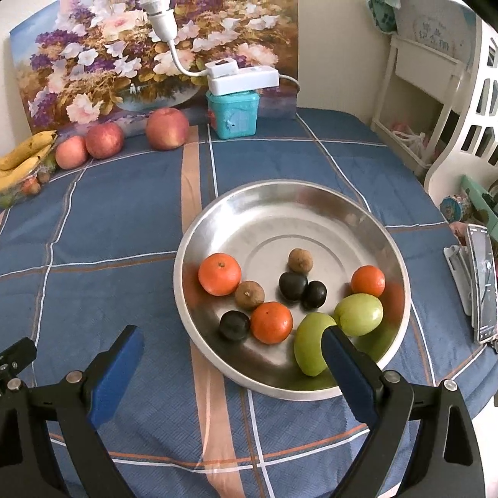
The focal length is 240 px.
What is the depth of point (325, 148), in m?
0.38
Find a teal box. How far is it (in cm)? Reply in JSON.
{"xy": [233, 113], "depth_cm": 34.9}
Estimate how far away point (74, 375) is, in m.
0.07
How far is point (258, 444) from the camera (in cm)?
15.7
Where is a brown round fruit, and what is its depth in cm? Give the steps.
Position in the image: (250, 293)
Edge pixels: (249, 280), (249, 310)
Span in pixels = 310 - 280 = 30 px
Actual span ≈ 2.7 cm
Distance from the camera = focal length · actual span / span in pixels = 240 · 2.7 / 30 = 21.6 cm
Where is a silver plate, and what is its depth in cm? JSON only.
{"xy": [258, 222], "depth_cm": 28.1}
